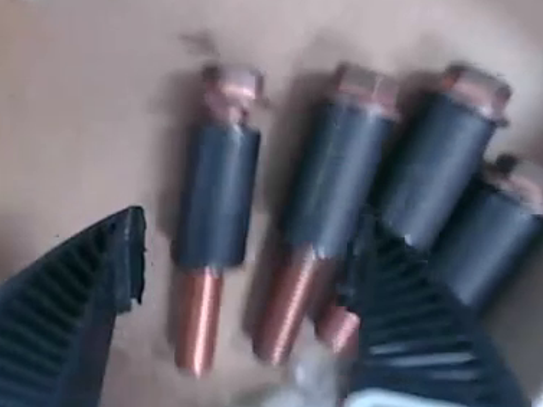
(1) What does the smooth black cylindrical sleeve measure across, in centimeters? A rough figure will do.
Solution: 2 centimeters
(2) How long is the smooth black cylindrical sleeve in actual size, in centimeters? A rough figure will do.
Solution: 4 centimeters
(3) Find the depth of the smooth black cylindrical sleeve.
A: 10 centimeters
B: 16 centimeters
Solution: B
